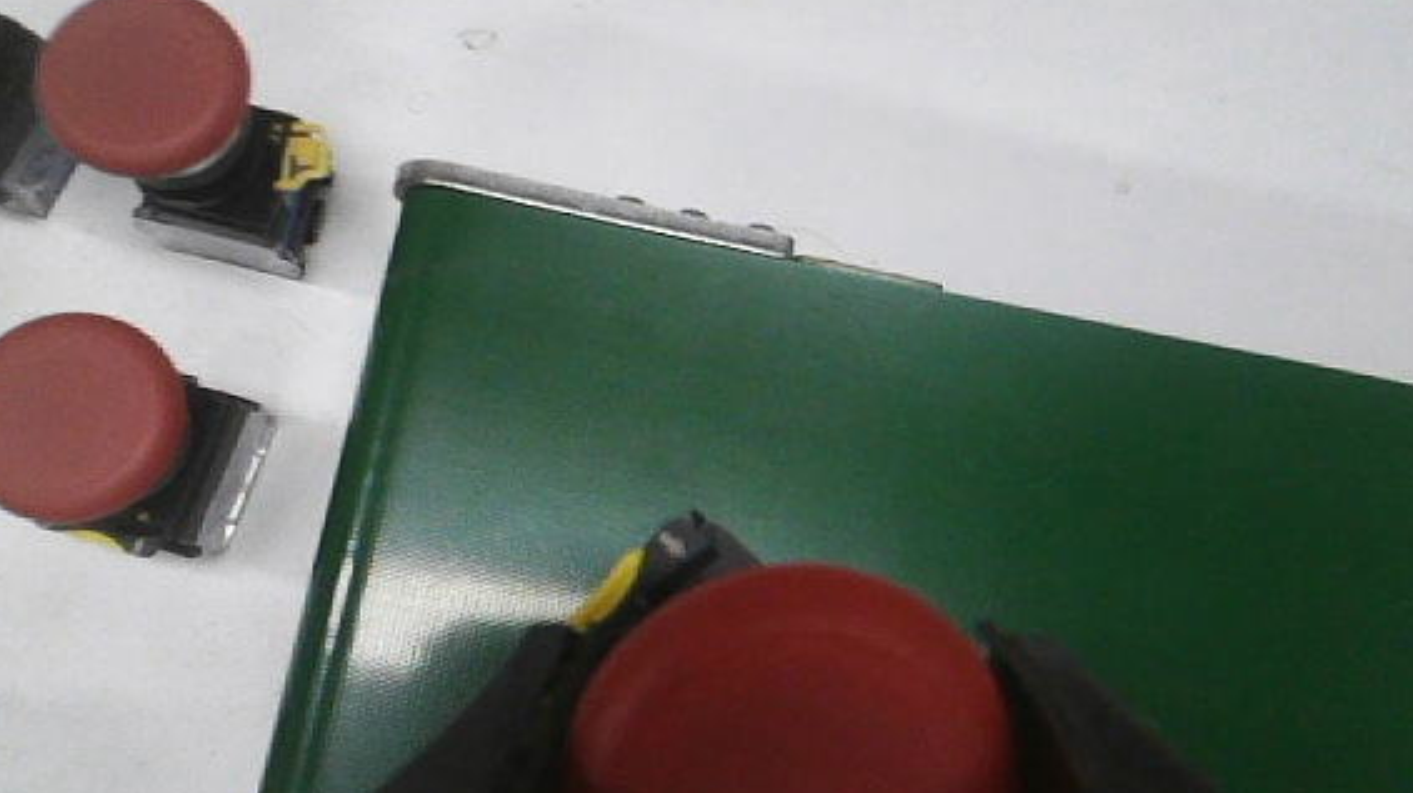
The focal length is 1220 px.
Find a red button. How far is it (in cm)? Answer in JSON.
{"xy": [83, 393], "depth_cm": 21.9}
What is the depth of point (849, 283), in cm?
25.3
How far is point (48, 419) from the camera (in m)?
0.218
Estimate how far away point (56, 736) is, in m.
0.276
